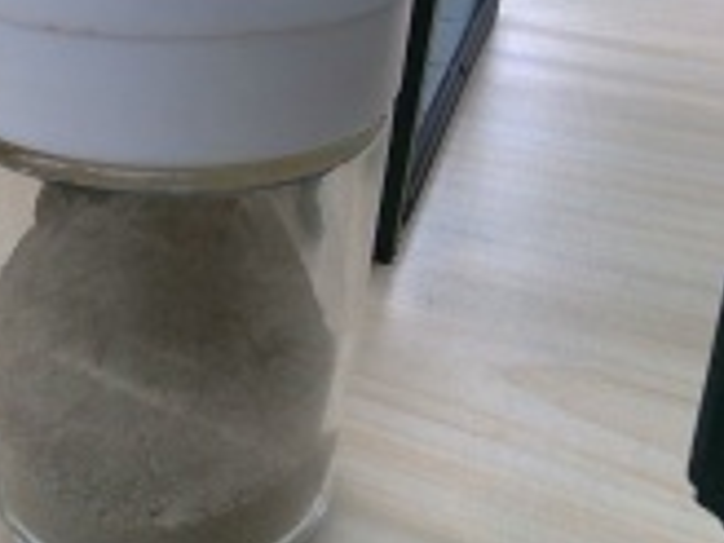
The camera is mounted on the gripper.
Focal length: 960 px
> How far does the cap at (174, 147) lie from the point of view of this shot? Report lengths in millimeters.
98 millimeters
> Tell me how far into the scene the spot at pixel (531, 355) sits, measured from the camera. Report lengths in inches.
8.5 inches
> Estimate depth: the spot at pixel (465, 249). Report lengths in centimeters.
24.6 centimeters
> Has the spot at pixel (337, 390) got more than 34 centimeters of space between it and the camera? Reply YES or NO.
NO
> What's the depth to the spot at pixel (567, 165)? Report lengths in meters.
0.290 meters
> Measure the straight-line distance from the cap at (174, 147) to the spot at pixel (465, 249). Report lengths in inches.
6.1 inches
